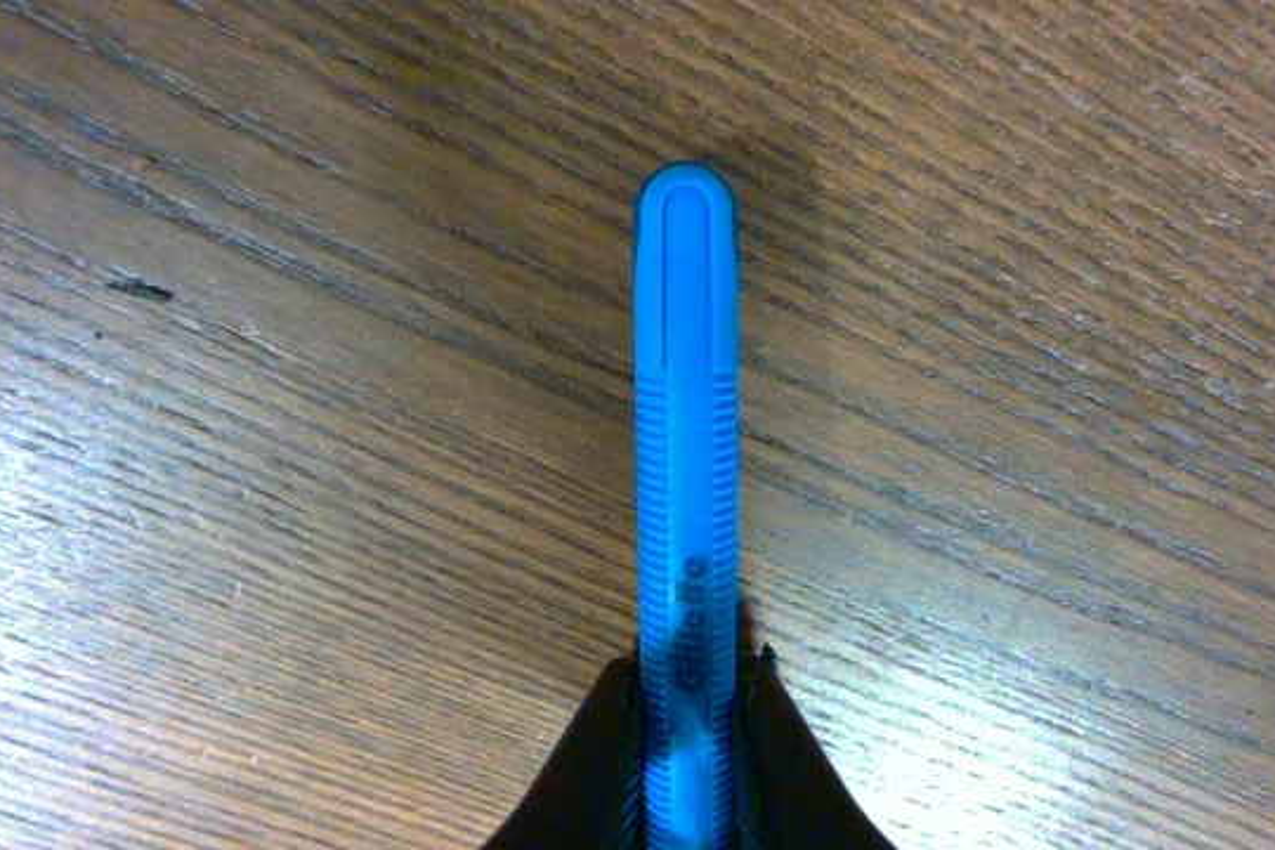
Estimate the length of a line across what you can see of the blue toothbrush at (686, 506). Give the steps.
True span ≈ 1.0 cm
Opposite edges: (638, 506), (735, 506)
Span in pixels = 735 - 638 = 97 px
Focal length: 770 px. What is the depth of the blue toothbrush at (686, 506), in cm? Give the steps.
Distance = focal length * true span / span in pixels = 770 * 1.0 / 97 = 7.9 cm
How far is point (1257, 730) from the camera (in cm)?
10.8
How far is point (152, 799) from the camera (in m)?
0.10
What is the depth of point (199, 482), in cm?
8.8
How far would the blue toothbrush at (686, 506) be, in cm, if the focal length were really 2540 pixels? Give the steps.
Distance = focal length * true span / span in pixels = 2540 * 1.0 / 97 = 26.2 cm
